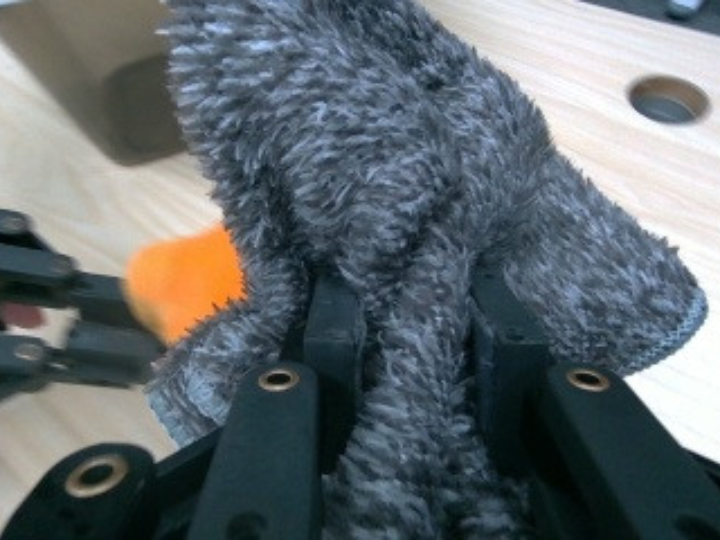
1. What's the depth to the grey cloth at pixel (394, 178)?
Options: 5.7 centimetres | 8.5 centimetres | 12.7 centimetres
8.5 centimetres
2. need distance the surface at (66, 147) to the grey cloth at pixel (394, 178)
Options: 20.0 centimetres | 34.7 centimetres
34.7 centimetres
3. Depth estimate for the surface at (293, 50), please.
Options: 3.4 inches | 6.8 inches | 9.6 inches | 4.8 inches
3.4 inches
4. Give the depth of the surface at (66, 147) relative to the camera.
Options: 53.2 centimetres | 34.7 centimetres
34.7 centimetres
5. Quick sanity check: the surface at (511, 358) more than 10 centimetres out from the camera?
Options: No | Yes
No
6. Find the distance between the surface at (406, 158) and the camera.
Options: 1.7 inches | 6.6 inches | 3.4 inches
3.4 inches
